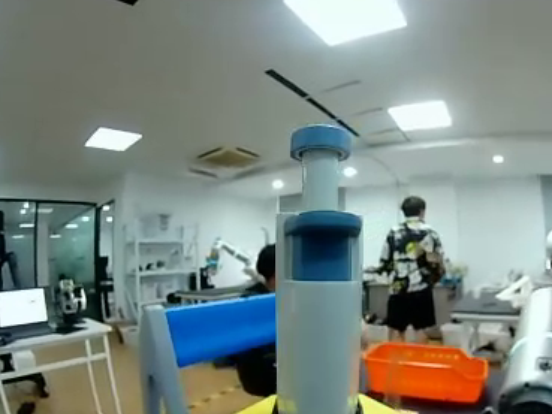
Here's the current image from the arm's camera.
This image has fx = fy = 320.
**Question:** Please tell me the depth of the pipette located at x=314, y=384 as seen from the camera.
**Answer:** 7.5 cm

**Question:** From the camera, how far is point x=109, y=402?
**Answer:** 194.3 cm

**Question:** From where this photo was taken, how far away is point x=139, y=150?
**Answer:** 401.3 cm

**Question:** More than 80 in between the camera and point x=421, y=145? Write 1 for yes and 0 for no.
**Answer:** 1

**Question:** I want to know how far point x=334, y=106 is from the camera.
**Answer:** 312.2 cm

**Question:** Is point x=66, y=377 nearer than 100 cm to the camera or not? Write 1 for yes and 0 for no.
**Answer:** 0

